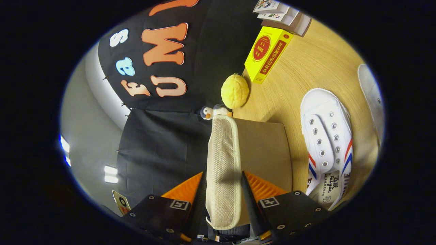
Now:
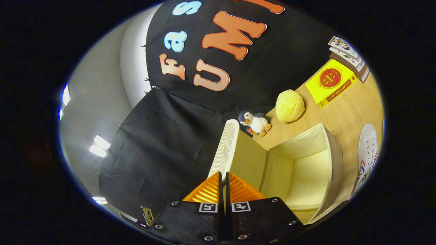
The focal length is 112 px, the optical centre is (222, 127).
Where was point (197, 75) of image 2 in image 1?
[157, 89]
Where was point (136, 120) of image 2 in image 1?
[128, 143]
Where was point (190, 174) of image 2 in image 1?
[187, 174]
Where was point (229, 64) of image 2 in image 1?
[175, 70]
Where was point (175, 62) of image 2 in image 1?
[135, 84]
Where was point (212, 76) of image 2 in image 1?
[169, 85]
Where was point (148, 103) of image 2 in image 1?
[132, 125]
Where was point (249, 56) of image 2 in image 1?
[188, 57]
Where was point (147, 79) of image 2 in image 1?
[122, 104]
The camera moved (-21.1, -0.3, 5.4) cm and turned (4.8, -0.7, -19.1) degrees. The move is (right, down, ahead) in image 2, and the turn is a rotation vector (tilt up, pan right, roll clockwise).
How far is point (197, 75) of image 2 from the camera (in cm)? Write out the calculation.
Same point in image 1: (157, 89)
Lens distortion: too large to triangulate
Estimated depth ≈ 79.8 cm
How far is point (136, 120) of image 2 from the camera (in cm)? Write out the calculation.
Same point in image 1: (128, 143)
Lens distortion: too large to triangulate
Estimated depth ≈ 85.2 cm
